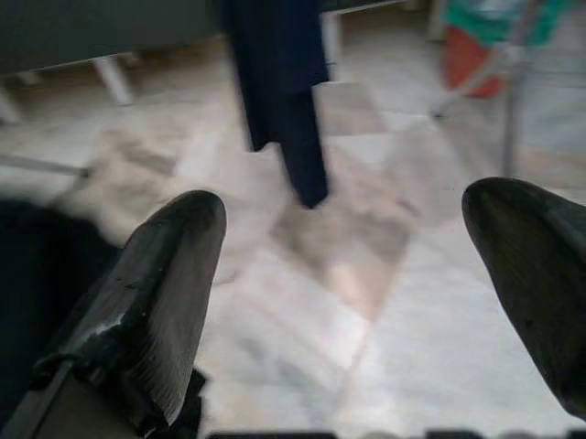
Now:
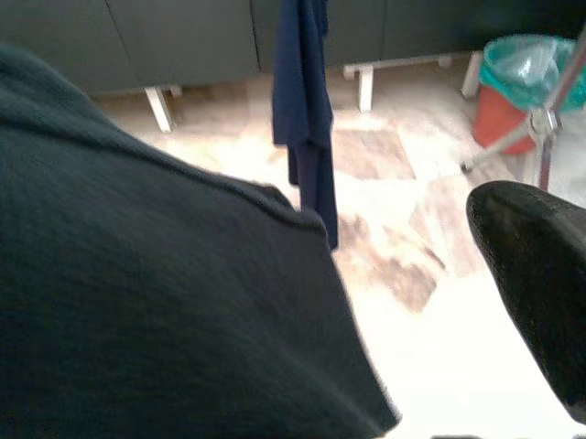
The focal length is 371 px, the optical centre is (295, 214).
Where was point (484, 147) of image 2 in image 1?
[453, 91]
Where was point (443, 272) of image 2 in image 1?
[417, 222]
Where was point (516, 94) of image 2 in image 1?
[482, 30]
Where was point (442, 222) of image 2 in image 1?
[415, 172]
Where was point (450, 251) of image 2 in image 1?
[424, 200]
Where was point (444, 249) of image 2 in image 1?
[417, 199]
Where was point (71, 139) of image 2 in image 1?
moved
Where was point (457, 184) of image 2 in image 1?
[429, 133]
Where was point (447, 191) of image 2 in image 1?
[419, 141]
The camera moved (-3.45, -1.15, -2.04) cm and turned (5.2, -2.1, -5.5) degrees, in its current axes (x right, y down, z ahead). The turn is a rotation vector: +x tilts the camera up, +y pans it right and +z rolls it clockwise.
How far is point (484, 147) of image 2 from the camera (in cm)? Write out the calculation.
Match in image 1: (453, 91)
Lens distortion: small
Without the rotation = (453, 91) rotated by (-5.2, 2.1, 5.5) degrees = (475, 142)
Parallax in x = 475 − 484 = -9 px, too small to triangulate
Estimated depth ≈ 108.2 cm
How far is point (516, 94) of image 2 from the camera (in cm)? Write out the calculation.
Match in image 1: (482, 30)
Lens distortion: small
Without the rotation = (482, 30) rotated by (-5.2, 2.1, 5.5) degrees = (507, 86)
Parallax in x = 507 − 516 = -9 px, too small to triangulate
Estimated depth ≈ 91.1 cm
